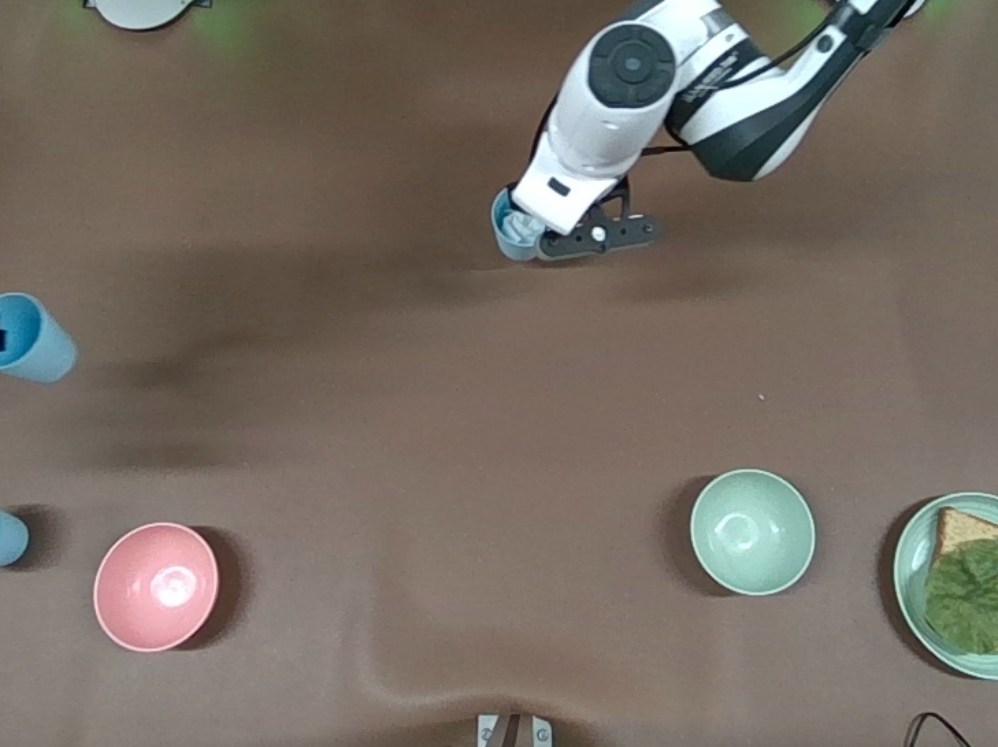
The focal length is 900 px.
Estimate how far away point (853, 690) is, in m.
0.967
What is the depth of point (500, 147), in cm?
120.1
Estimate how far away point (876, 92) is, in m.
1.216
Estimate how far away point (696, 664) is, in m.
0.974
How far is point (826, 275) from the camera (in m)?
1.129
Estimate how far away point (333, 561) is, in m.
1.025
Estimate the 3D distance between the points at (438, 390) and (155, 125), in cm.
54.4
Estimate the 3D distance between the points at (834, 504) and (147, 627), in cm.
78.2
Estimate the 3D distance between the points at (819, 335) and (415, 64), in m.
0.640
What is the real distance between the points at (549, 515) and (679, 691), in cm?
23.0
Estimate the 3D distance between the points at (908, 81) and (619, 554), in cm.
74.9
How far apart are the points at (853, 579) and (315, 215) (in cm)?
78.0
